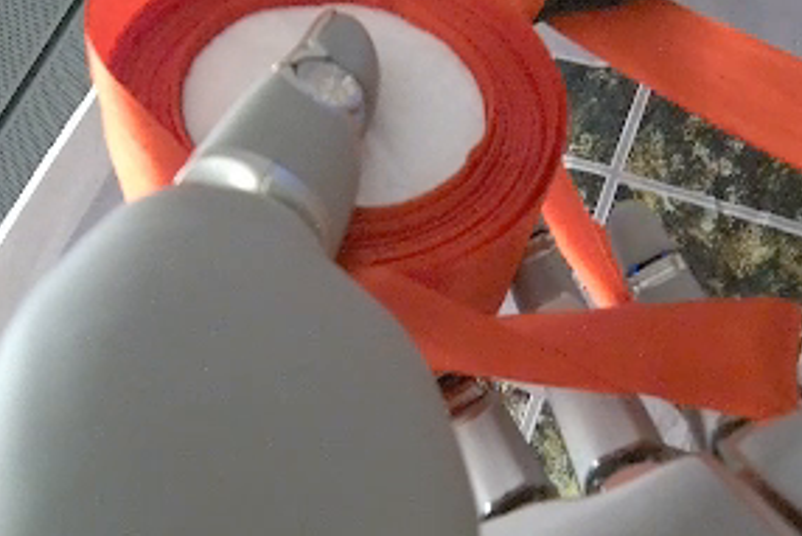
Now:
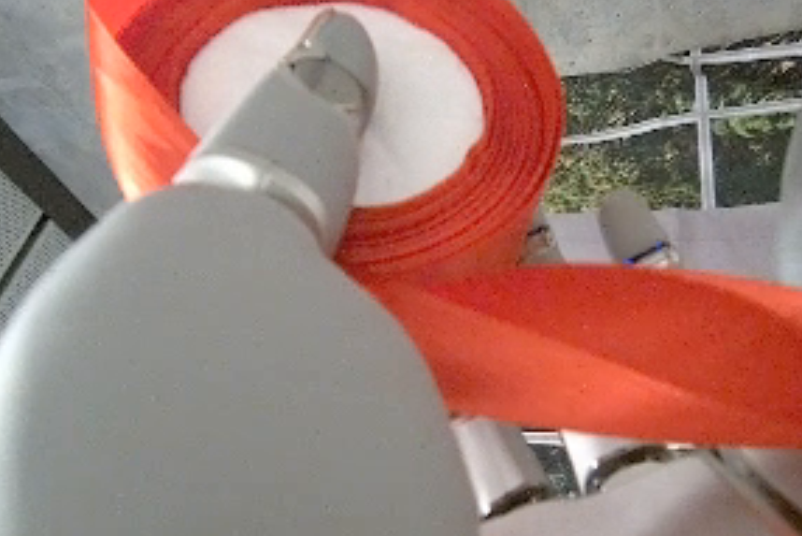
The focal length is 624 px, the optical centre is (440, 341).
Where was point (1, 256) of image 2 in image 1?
out of view
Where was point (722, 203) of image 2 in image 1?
out of view
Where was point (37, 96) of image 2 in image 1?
out of view
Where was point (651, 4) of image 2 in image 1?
out of view
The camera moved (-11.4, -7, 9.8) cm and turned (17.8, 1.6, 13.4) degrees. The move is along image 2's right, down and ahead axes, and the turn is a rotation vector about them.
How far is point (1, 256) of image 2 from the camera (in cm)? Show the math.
In image 1: out of view, so can't triangulate
Depth by eye ≈ 122.9 cm
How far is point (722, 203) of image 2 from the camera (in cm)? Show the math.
In image 1: out of view, so can't triangulate
Depth by eye ≈ 68.0 cm
